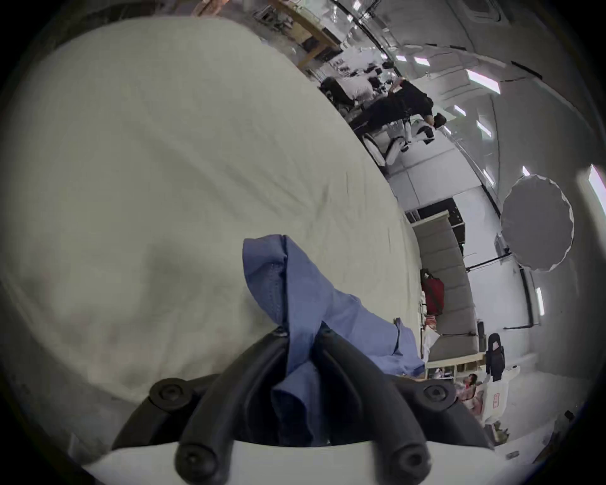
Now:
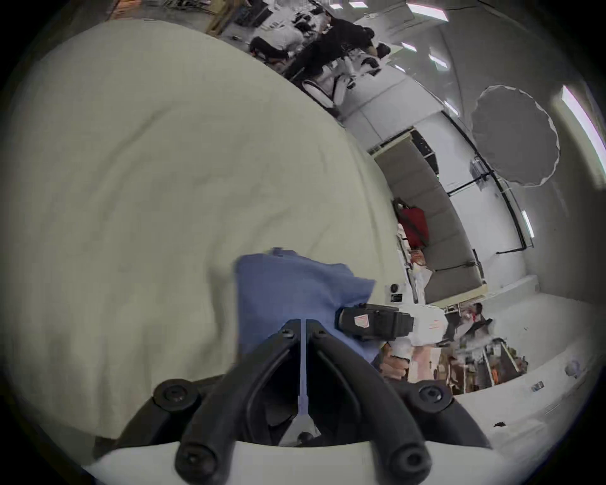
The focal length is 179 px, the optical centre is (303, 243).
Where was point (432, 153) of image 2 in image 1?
[462, 224]
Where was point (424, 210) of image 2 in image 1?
[445, 283]
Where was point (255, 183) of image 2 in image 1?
[366, 262]
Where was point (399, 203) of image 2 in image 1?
[426, 273]
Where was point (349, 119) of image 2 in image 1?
[394, 178]
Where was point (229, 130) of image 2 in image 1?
[354, 218]
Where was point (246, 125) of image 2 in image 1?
[359, 212]
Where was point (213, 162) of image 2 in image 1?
[353, 246]
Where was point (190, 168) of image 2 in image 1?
[346, 249]
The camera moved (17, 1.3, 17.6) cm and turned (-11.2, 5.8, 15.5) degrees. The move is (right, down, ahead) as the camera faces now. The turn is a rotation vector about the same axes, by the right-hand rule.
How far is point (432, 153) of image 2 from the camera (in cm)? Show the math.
Same point in image 1: (462, 224)
Lens distortion: too large to triangulate
Depth by eye ~ 304.2 cm
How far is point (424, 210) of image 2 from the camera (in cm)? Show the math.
Same point in image 1: (445, 283)
Lens distortion: too large to triangulate
Depth by eye ~ 91.8 cm
